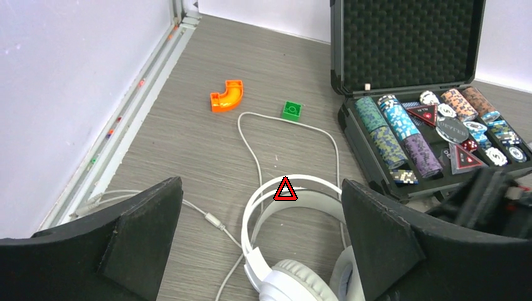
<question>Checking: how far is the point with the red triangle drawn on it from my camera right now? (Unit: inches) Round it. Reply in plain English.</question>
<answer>The point with the red triangle drawn on it is at a depth of 17 inches.</answer>
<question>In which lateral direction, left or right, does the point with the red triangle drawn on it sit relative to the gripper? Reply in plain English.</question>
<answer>To line up with the point with the red triangle drawn on it, the gripper must shift right.</answer>
